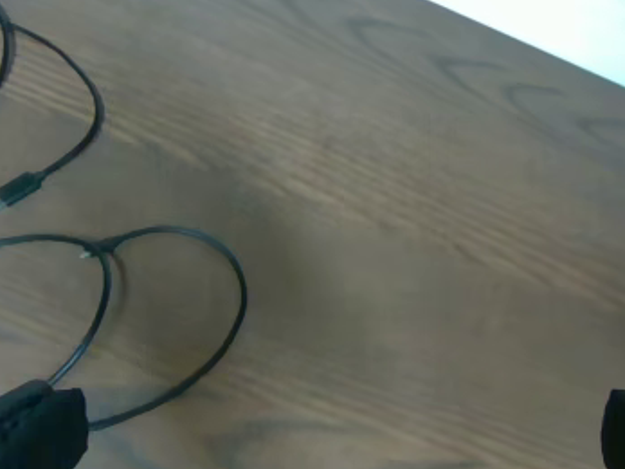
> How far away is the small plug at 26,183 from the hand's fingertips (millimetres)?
~435 mm
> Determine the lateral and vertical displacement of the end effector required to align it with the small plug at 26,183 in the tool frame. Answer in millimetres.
left 248 mm, down 108 mm
